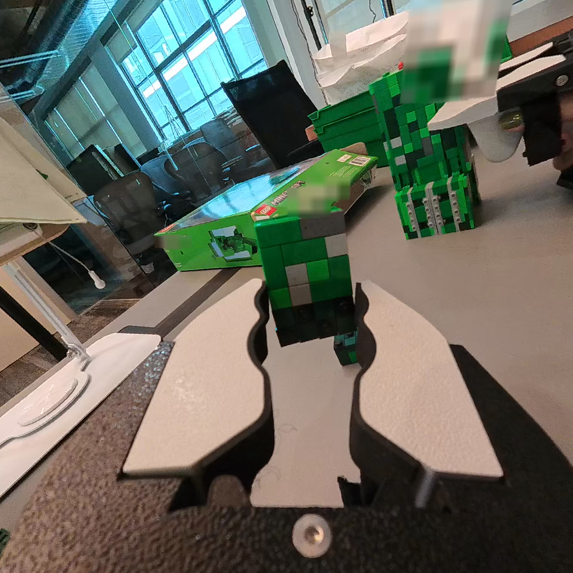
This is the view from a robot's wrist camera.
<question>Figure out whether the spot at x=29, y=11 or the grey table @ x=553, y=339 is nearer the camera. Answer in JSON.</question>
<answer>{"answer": "grey table @ x=553, y=339"}</answer>
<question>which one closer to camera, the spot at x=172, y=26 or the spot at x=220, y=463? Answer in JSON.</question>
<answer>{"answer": "spot at x=220, y=463"}</answer>
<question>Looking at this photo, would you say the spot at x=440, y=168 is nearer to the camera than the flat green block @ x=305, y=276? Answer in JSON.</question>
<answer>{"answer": false}</answer>
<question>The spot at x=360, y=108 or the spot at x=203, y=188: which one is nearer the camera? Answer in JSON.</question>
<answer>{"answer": "spot at x=360, y=108"}</answer>
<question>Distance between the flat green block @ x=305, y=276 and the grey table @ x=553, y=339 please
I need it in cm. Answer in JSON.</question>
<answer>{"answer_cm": 15.2}</answer>
